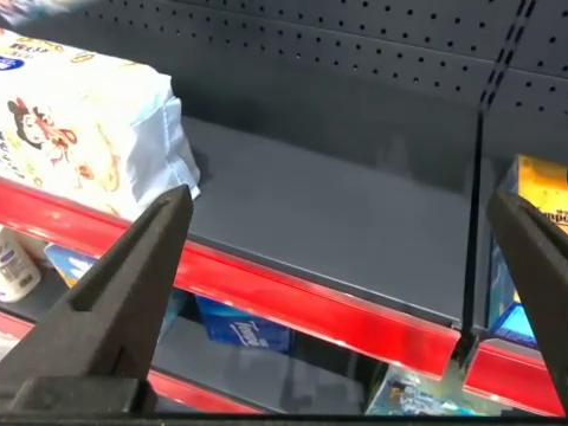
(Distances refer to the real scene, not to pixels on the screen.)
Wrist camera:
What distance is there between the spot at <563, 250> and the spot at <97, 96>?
259 mm
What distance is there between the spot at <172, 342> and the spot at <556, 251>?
691 mm
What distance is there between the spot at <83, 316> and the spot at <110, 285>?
9 mm
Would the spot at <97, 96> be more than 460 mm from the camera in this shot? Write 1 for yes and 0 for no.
0
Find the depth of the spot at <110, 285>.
84 mm
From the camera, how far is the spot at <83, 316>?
77 mm
